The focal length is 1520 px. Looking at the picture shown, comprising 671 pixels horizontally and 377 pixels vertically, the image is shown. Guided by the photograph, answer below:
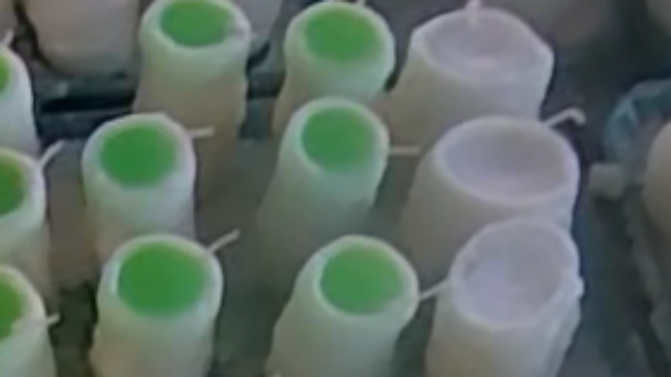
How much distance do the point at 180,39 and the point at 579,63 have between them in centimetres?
25.6

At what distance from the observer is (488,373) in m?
0.675

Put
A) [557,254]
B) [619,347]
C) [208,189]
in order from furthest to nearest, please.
[208,189], [619,347], [557,254]

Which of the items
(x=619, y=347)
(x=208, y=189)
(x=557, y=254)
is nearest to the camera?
(x=557, y=254)

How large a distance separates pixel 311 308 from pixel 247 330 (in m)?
0.132

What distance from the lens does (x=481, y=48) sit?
75.5cm

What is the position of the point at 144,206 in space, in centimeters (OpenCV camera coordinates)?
(-8.7, 0.8, 68.8)

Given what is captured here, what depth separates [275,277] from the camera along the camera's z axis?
0.750 m

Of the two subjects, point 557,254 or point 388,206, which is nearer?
point 557,254

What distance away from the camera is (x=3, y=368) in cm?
62.9

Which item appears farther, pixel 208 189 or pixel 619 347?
pixel 208 189

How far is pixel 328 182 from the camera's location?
0.697 metres

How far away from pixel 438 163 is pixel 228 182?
0.551ft

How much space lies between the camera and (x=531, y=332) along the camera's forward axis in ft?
2.167

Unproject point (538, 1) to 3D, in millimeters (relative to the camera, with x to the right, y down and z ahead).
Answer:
(112, -103, 851)

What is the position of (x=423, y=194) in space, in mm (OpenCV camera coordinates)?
(42, 3, 723)

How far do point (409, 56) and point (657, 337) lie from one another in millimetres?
186

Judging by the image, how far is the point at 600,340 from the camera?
76.3 centimetres

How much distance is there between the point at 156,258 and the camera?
642 millimetres

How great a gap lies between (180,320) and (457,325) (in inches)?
4.68

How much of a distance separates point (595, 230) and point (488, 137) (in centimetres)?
10.4

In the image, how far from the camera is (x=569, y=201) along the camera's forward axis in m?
0.706
